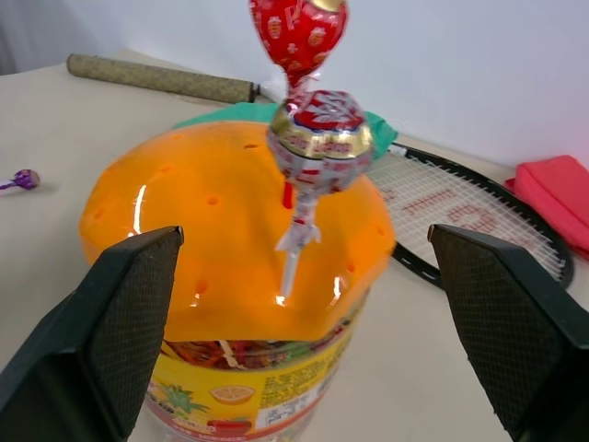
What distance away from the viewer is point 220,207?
148 mm

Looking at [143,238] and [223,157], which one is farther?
[223,157]

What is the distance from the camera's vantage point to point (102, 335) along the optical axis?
0.060 meters

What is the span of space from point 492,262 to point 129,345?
0.244 feet

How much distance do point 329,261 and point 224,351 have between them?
2.21 inches

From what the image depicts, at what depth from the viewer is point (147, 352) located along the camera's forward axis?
7.8 centimetres

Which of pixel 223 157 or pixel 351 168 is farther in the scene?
pixel 223 157

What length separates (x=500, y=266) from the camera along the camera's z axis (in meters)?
0.073

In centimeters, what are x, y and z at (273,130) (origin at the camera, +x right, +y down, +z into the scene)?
(-0.4, -2.3, 9.5)

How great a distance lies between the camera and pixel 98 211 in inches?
6.23

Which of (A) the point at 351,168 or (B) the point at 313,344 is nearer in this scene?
(A) the point at 351,168

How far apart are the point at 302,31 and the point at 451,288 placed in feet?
0.273

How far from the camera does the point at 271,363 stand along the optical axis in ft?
0.511

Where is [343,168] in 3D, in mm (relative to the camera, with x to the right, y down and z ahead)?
(14, -13, 92)

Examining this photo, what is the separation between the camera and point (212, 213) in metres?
0.147

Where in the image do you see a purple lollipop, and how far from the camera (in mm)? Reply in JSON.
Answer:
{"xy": [20, 180], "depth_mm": 417}

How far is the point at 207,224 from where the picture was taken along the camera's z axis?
144 millimetres

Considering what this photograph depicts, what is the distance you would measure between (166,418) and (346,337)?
109 millimetres
